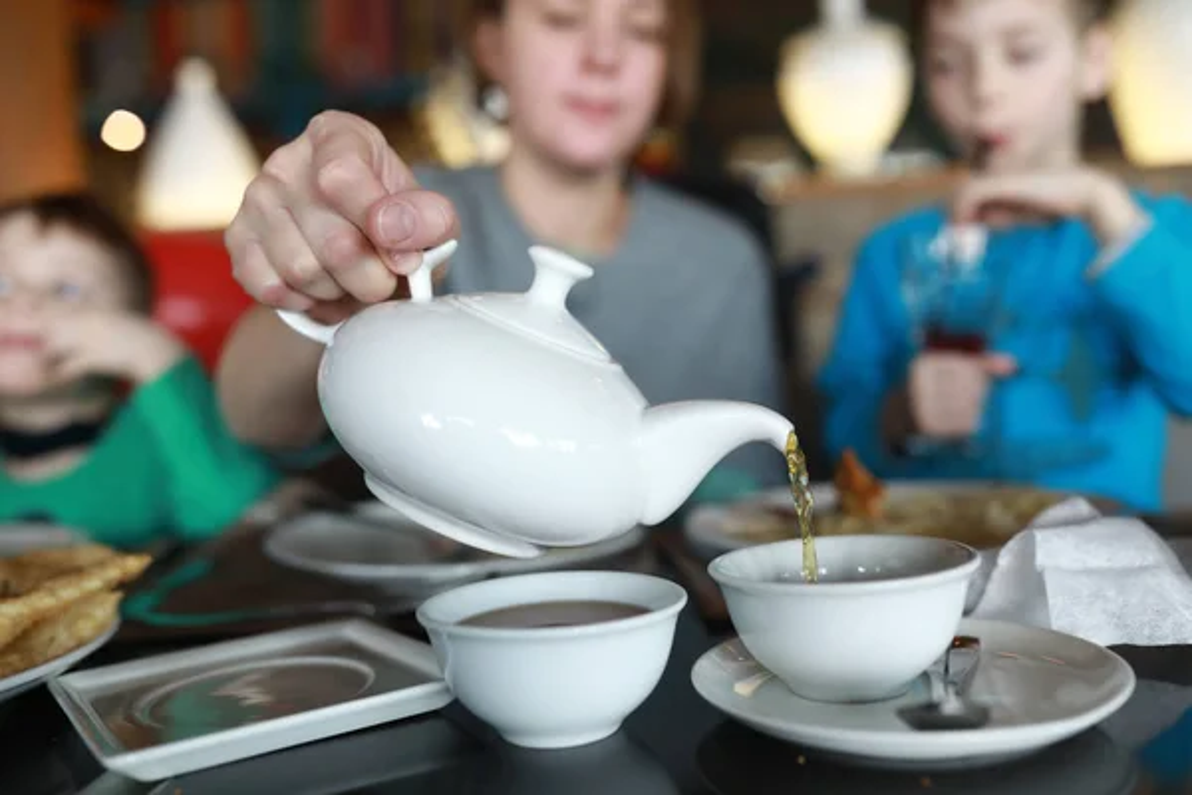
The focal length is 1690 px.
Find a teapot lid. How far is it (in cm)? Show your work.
Location: (543, 307)
Opposite edges: (455, 297), (610, 356)
Apparent size = √((610 − 455)² + (356 − 297)²) = 166 px
Actual size ≈ 6.7 cm
Depth = focal length × actual size / apparent size = 1690 × 6.7 / 166 = 68.2 cm
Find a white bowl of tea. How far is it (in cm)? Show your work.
Location: (847, 611)
Opposite edges: (730, 615), (962, 605)
Apparent size = √((962 − 730)² + (615 − 605)²) = 232 px
Actual size ≈ 9.1 cm
Depth = focal length × actual size / apparent size = 1690 × 9.1 / 232 = 66.3 cm
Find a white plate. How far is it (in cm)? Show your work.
Location: (1006, 682)
Opposite edges: (700, 694), (1133, 690)
Apparent size = √((1133 − 700)² + (694 − 690)²) = 433 px
Actual size ≈ 16.8 cm
Depth = focal length × actual size / apparent size = 1690 × 16.8 / 433 = 65.6 cm
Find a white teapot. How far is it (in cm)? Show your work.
Location: (513, 416)
Opposite edges: (279, 313), (779, 464)
Apparent size = √((779 − 279)² + (464 − 313)²) = 522 px
Actual size ≈ 20.5 cm
Depth = focal length × actual size / apparent size = 1690 × 20.5 / 522 = 66.4 cm
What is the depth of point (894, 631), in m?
0.655
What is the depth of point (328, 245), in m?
0.782
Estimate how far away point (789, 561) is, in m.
0.716
